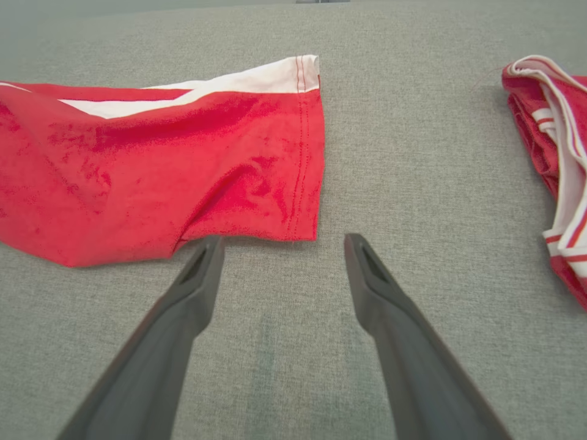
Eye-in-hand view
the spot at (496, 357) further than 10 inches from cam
No.
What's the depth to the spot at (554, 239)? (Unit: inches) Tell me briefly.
Roughly 7.3 inches.
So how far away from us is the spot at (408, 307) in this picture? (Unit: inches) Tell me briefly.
Somewhere near 3.2 inches.
